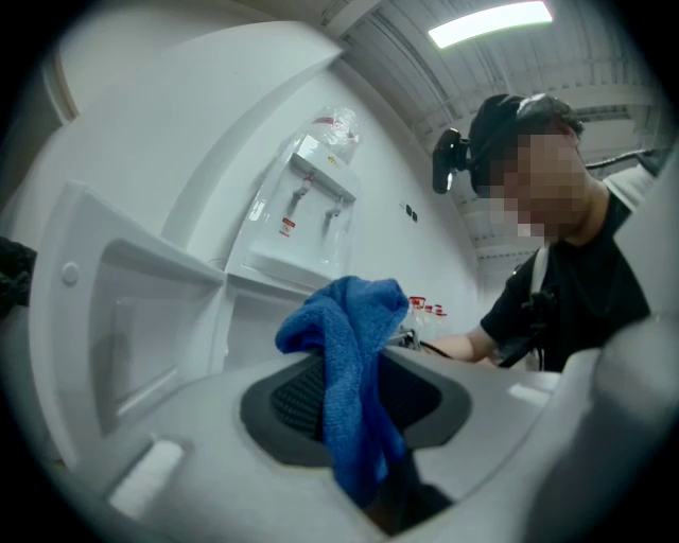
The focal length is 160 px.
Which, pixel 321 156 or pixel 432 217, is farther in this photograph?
pixel 432 217

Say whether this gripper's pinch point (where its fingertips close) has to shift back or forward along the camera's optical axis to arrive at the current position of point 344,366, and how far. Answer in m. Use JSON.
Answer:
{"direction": "back", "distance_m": 0.030}

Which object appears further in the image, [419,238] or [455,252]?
[455,252]

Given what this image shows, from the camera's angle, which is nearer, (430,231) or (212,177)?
(212,177)

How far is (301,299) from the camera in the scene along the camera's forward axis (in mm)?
390

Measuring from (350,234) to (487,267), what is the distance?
4.54m

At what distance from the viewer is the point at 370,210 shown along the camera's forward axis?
1055 mm

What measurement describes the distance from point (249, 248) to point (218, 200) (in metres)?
0.38

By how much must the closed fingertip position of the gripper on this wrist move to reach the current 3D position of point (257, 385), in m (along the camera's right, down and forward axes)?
(-0.042, -0.008, -0.060)

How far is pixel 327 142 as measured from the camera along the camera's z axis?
0.51 metres

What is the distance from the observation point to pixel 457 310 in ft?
7.02

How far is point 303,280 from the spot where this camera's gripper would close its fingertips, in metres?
0.27

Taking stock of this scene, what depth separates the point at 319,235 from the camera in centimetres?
44.3

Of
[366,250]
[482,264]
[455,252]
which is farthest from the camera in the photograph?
[482,264]

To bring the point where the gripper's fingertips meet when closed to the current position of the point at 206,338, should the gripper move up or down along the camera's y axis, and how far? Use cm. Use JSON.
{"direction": "down", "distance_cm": 6.7}

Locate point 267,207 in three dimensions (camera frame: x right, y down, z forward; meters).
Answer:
(-0.179, -0.148, 0.336)

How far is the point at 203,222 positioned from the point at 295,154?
388 millimetres

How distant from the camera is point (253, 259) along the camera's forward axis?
289 mm

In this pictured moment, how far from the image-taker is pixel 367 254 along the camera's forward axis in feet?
3.27

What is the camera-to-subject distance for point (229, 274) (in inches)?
10.33

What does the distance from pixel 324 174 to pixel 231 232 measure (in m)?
0.38

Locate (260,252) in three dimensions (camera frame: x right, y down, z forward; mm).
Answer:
(-170, -36, 299)

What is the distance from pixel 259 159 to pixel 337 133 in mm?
351

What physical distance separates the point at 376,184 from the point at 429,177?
1.38m

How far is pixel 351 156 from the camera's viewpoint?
0.63 metres

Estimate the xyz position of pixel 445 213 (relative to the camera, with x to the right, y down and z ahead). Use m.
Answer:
(1.497, -0.863, 2.106)

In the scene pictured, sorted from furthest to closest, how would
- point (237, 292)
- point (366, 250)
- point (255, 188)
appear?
point (366, 250)
point (255, 188)
point (237, 292)
